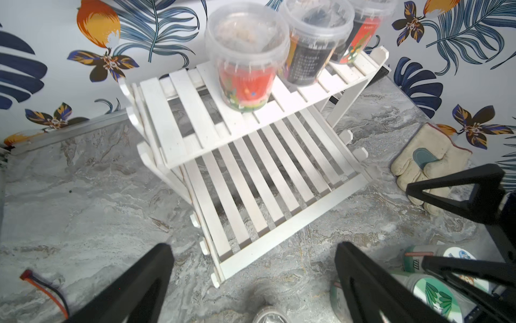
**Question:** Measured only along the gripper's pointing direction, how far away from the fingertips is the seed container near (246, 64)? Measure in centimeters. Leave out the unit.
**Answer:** 7.9

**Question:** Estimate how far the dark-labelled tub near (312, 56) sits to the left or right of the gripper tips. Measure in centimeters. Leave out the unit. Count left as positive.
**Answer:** -5.5

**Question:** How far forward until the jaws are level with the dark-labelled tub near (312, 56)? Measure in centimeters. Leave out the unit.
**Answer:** 12.7

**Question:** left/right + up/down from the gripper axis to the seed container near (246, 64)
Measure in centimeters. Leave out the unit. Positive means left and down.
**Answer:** [0.6, -8.1]

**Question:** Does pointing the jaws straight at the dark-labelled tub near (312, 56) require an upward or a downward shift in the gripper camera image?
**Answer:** up

